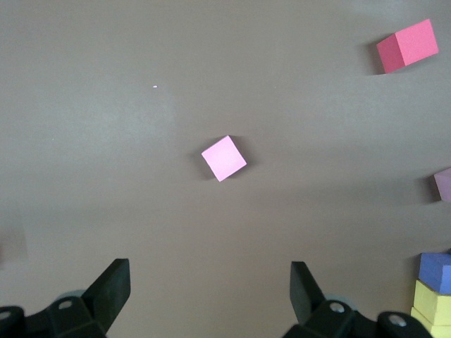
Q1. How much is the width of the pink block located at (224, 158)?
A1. 60 millimetres

